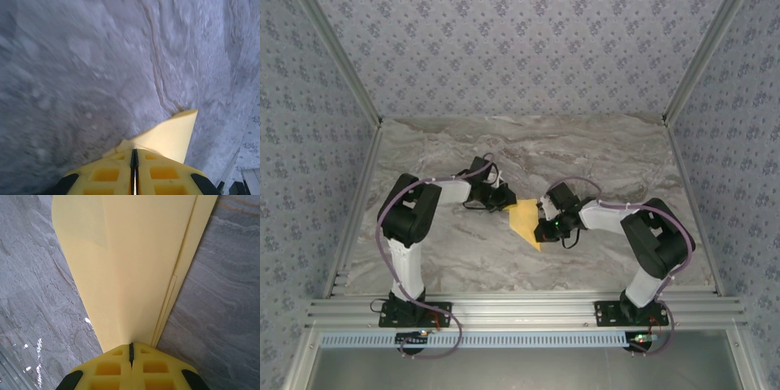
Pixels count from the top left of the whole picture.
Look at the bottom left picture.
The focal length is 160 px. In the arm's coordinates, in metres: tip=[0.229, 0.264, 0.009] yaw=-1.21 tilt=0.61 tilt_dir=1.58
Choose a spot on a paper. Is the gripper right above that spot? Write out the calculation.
Paper: at (130, 264)
Going straight down, the gripper lands at: (134, 350)
Gap right in the picture ≈ 0.002 m
Gap up in the picture ≈ 0.051 m
Picture right, in the arm's axes = (cos(yaw), sin(yaw)) = (cos(-1.21), sin(-1.21)) = (0.353, -0.936)
Picture up, in the arm's axes = (-sin(yaw), cos(yaw)) = (0.936, 0.353)
Move = gap right × picture right + gap up × picture up = 0.002 × (0.353, -0.936) + 0.051 × (0.936, 0.353) = (0.048, 0.016) m
Goal = tip + move = (0.229, 0.264) + (0.048, 0.016) = (0.277, 0.280) m
Length of the move = √(0.048² + 0.016²) = 0.051 m
Lined up (within 0.02 m)? 0.051 ≥ 0.02, so no
